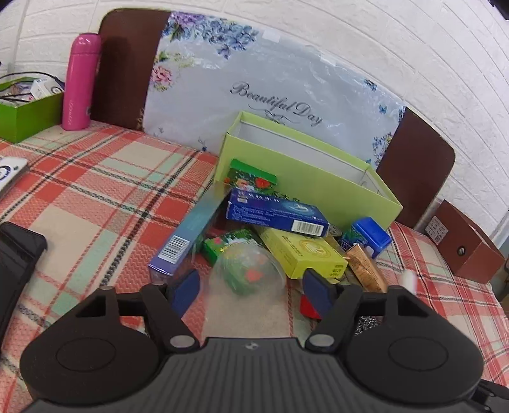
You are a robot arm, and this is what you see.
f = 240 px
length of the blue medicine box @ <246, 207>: 110 millimetres.
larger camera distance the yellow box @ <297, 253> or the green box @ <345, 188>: The green box.
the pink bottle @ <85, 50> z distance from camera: 267 millimetres.
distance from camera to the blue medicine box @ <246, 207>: 237 millimetres.
